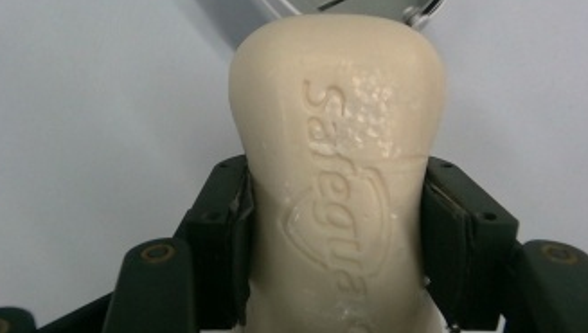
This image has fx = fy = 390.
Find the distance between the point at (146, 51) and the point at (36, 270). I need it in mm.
The distance is about 116 millimeters.
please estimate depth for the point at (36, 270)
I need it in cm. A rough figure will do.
Maybe 18 centimeters.
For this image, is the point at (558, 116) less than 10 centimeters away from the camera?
No.
